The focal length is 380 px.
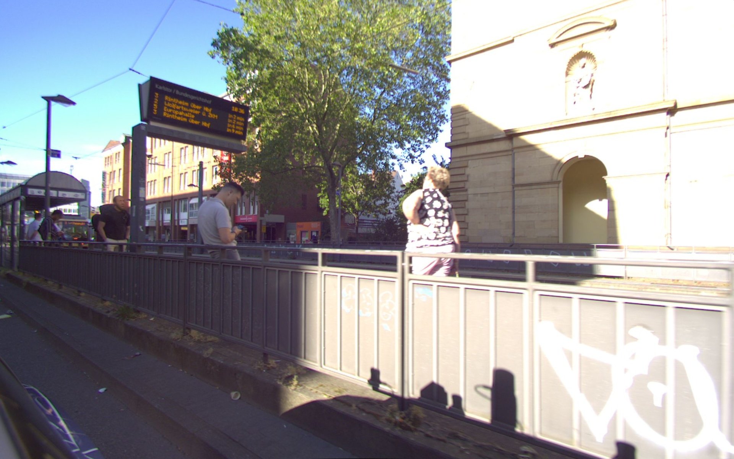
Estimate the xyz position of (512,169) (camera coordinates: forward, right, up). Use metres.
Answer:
(18.24, 7.21, 2.73)

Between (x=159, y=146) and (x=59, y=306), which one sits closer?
(x=59, y=306)

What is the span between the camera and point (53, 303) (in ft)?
24.1

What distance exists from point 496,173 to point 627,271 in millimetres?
9220

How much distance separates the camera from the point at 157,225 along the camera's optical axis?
53.7m

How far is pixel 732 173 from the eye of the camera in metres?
13.3

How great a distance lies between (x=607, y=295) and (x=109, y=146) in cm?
8523

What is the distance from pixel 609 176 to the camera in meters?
18.4

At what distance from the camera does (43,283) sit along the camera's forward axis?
28.3ft

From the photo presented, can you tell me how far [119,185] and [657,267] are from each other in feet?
242

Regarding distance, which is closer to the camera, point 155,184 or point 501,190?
point 501,190

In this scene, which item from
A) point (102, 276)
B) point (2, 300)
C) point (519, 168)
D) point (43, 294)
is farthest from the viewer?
point (519, 168)

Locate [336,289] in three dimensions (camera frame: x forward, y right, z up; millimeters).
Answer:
(10117, -663, -1589)

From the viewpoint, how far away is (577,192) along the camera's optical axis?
63.3 feet

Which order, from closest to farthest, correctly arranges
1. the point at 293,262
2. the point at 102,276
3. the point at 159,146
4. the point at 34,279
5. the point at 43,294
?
the point at 102,276
the point at 43,294
the point at 34,279
the point at 293,262
the point at 159,146

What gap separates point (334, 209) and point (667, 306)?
121 feet

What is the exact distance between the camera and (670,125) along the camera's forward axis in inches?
564

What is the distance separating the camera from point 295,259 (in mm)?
19756

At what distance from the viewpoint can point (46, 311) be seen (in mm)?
6931

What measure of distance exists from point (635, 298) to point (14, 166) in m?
26.0

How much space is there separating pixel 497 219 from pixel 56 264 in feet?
55.5

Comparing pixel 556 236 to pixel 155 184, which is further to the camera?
pixel 155 184

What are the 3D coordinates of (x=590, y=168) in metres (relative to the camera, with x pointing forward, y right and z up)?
(18.93, 11.35, 2.89)
